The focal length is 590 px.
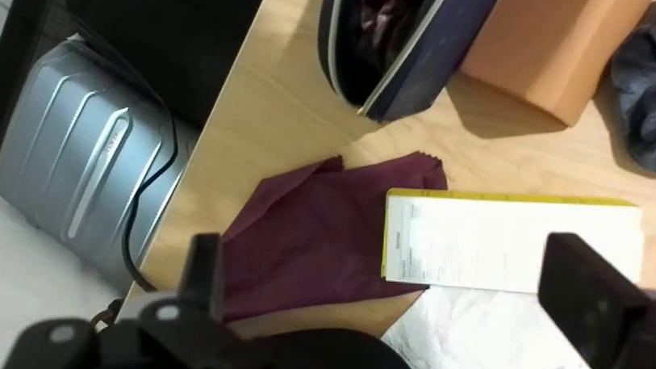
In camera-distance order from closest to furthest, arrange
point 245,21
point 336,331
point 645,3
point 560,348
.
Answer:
point 645,3 < point 560,348 < point 336,331 < point 245,21

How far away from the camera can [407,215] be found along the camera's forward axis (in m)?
0.34

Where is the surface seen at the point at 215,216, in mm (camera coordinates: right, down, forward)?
(-80, 23, 411)

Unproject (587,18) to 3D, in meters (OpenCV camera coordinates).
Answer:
(0.121, -0.078, 0.293)

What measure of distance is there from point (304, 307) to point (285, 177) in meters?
0.09

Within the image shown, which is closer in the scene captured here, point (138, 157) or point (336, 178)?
point (336, 178)

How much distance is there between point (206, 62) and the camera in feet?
3.19

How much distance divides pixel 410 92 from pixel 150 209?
2.794 ft

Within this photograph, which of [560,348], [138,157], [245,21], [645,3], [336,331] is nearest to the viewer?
[645,3]

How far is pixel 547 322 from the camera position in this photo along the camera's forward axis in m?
0.37

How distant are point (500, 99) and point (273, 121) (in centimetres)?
14.2

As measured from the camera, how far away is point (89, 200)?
1.07m

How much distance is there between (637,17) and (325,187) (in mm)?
195

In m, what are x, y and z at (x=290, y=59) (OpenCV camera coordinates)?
(-0.025, -0.082, 0.388)

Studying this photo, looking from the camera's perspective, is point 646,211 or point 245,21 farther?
point 245,21

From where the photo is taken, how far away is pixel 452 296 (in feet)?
1.24

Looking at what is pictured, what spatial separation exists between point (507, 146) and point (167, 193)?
786 millimetres

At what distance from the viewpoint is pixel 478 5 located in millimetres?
305

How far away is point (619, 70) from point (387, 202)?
13.8 cm

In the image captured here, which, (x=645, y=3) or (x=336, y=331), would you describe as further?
(x=336, y=331)

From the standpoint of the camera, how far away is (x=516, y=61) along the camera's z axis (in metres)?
0.32

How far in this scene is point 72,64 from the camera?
1072 mm

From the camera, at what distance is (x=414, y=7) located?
32.3 cm
